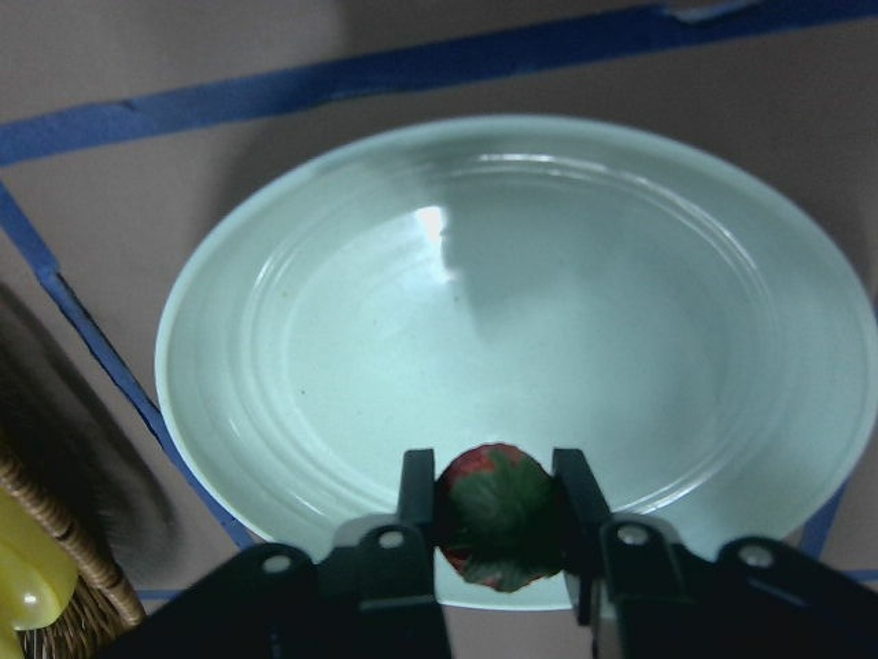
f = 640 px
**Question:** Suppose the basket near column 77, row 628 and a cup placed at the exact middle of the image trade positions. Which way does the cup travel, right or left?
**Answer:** Left

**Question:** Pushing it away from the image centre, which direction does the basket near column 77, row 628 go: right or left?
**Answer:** Left

